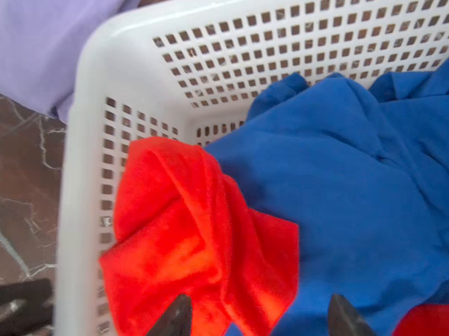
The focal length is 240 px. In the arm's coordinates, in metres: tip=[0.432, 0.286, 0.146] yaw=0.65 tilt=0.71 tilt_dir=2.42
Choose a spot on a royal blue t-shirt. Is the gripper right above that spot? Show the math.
Royal blue t-shirt: at (386, 175)
Where the gripper would land: (264, 286)
Error right in the image ~ 0.080 m
Error up in the image ~ 0.060 m
Image right, in the arm's axes = (cos(yaw), sin(yaw)) = (cos(0.65), sin(0.65)) = (0.796, 0.605)
Image up, in the arm's axes = (-sin(yaw), cos(yaw)) = (-0.605, 0.796)
Move = error right * image right + error up * image up = 0.080 * (0.796, 0.605) + 0.060 * (-0.605, 0.796) = (0.027, 0.096) m
New position = tip + move = (0.432, 0.286) + (0.027, 0.096) = (0.459, 0.382) m
Distance to move = sqrt(0.027**2 + 0.096**2) = 0.100 m
Lined up (within 0.02 m)? 0.100 >= 0.02, so no
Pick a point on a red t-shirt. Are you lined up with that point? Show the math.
Red t-shirt: at (183, 242)
Where the gripper would land: (264, 286)
Error right in the image ~ -0.043 m
Error up in the image ~ 0.020 m
Image right, in the arm's axes = (cos(yaw), sin(yaw)) = (cos(0.65), sin(0.65)) = (0.796, 0.605)
Image up, in the arm's axes = (-sin(yaw), cos(yaw)) = (-0.605, 0.796)
Move = error right * image right + error up * image up = -0.043 * (0.796, 0.605) + 0.020 * (-0.605, 0.796) = (-0.046, -0.010) m
New position = tip + move = (0.432, 0.286) + (-0.046, -0.010) = (0.386, 0.276) m
Distance to move = sqrt((-0.046)**2 + (-0.010)**2) = 0.047 m
Lined up (within 0.02 m)? 0.047 >= 0.02, so no
